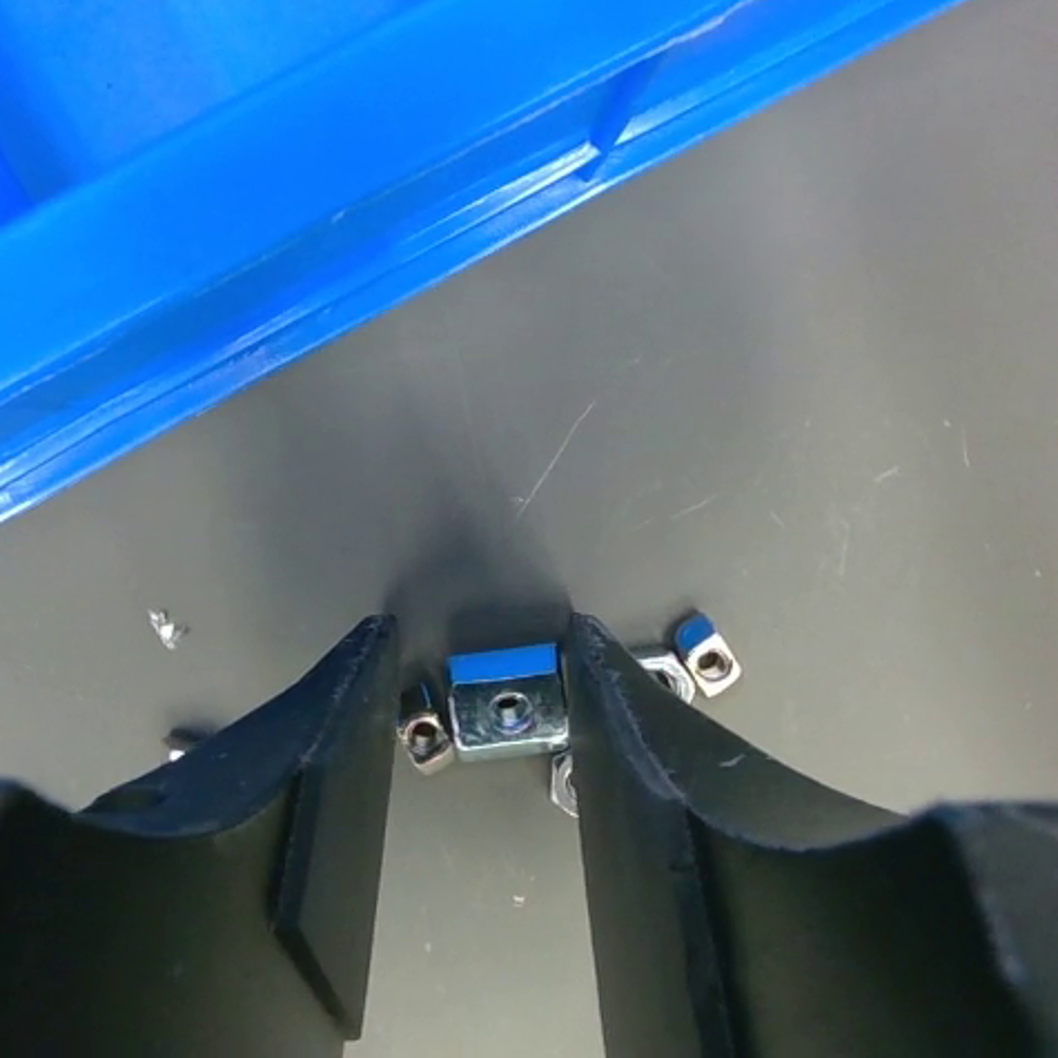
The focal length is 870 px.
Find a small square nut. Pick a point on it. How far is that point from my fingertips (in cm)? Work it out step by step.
Where the fingertips would meet: pixel (480, 637), depth ≈ 14.9 cm
Small square nut: pixel (702, 651), depth ≈ 14.9 cm
Ahead = object depth − fingertip depth = 14.9 − 14.9 = 0.0 cm
Right of the fingertips ≈ 3.8 cm
Down from the fingertips ≈ 0.3 cm
Distance = √(ahead² + right² + down²) = √(0.0² + 3.8² + 0.3²) = 3.8 cm
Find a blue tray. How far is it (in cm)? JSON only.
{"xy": [54, 217], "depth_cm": 6.2}
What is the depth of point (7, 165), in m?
0.136
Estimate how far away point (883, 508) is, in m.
0.151
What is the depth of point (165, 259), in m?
0.062
